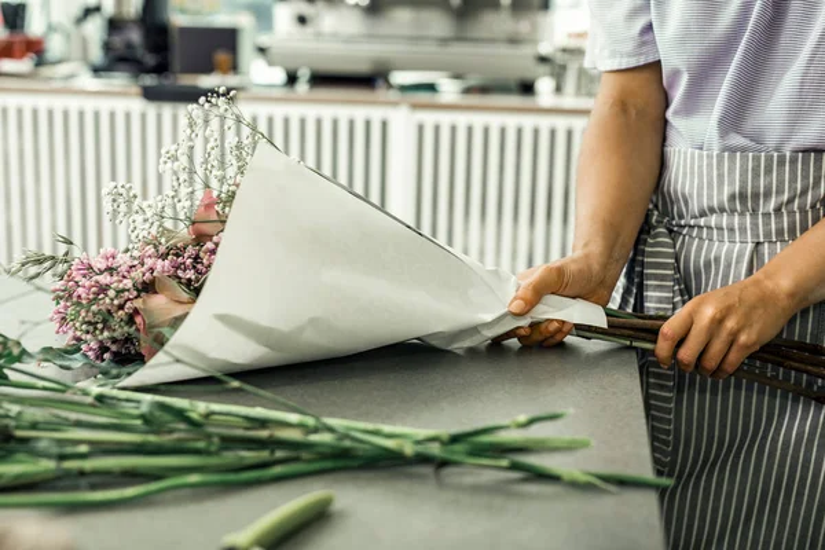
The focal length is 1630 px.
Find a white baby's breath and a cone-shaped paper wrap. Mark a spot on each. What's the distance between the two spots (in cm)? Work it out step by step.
White baby's breath: pixel (190, 169), depth ≈ 163.1 cm
Cone-shaped paper wrap: pixel (334, 285), depth ≈ 149.8 cm
Difference across the image ≈ 19.0 cm
Depth difference = 163.1 − 149.8 = 13.3 cm
Total distance = √(difference across the image² + depth difference²) = √(19.0² + 13.3²) = 23.2 cm
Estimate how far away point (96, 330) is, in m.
1.56
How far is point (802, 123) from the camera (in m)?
1.83
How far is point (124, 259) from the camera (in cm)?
157.6
